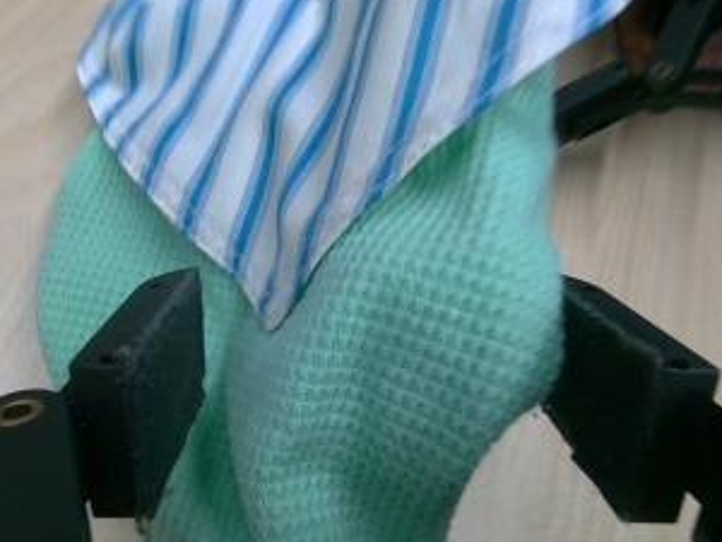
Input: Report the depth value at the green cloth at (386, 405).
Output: approx. 0.085 meters
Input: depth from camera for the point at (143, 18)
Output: approx. 0.161 meters
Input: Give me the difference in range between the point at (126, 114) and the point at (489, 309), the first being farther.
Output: approx. 0.077 meters
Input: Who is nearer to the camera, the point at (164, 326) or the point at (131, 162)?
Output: the point at (164, 326)
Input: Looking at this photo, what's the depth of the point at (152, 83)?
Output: approx. 0.161 meters
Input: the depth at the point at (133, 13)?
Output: approx. 0.162 meters
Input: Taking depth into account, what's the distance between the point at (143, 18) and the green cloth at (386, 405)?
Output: approx. 0.147 meters
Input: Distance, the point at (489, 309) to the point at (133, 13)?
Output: approx. 0.152 meters
